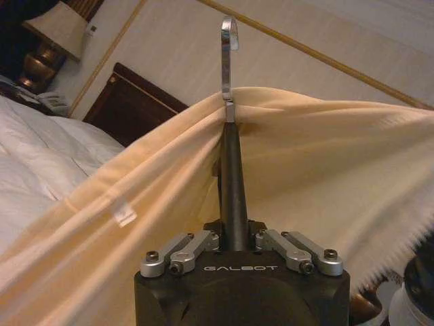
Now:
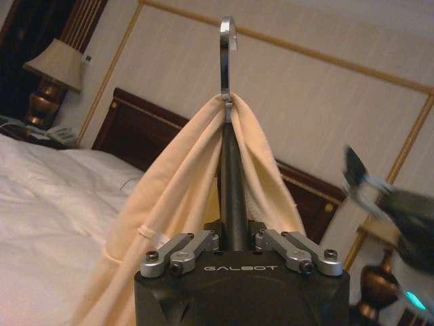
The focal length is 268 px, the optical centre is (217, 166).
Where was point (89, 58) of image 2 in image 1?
[94, 28]
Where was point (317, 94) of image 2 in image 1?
[321, 99]
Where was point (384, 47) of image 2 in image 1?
[395, 62]
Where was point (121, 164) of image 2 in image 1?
[109, 140]
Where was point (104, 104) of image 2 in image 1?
[102, 78]
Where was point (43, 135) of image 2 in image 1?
[32, 98]
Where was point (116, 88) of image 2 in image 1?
[117, 63]
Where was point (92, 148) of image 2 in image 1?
[83, 120]
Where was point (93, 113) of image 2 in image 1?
[90, 85]
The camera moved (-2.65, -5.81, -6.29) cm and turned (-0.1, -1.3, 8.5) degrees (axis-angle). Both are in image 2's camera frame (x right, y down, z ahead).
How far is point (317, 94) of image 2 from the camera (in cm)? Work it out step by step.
In image 1: (321, 99)
Lens distortion: small
With the camera's turn undone = (321, 99) rotated by (0.1, 1.3, -8.5) degrees = (317, 83)
Parallax in y = 83 − 94 = -11 px
Pixels from centre = 83 − 166 = -83 px
Depth = (focal length × move down − pixels from centre × move ahead) ÷ parallax = (268 × (-5.81) − (-83) × (-6.29)) ÷ (-11) = (-1557.08 − 522.07) ÷ (-11) = -2079.15 ÷ (-11) = 189.0 cm
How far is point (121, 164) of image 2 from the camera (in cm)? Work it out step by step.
In image 1: (109, 140)
Lens distortion: small
With the camera's turn undone = (109, 140) rotated by (0.1, 1.3, -8.5) degrees = (113, 155)
Parallax in y = 155 − 164 = -9 px, too small to triangulate
Estimated depth ≈ 202.0 cm
